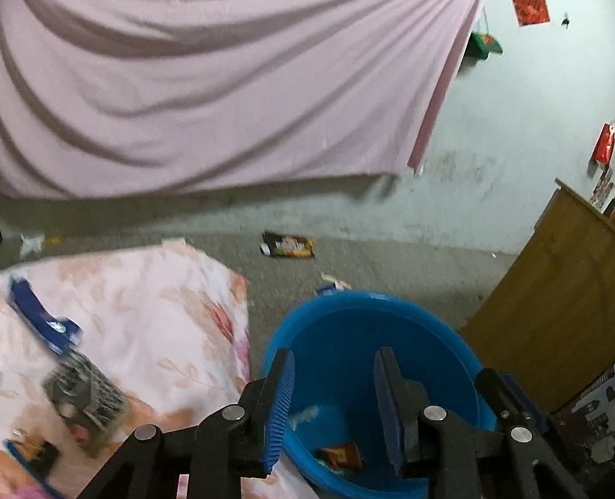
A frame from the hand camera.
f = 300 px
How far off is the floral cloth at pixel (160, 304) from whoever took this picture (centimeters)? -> 22.3 centimeters
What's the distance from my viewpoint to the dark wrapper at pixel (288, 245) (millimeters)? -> 1201 millimeters
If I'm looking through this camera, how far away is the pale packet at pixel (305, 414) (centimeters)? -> 43.7 centimeters
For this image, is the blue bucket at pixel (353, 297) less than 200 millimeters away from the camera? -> no
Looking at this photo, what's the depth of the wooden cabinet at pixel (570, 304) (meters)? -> 0.476 meters
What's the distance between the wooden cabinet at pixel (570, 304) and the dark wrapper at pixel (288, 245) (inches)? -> 39.5 inches
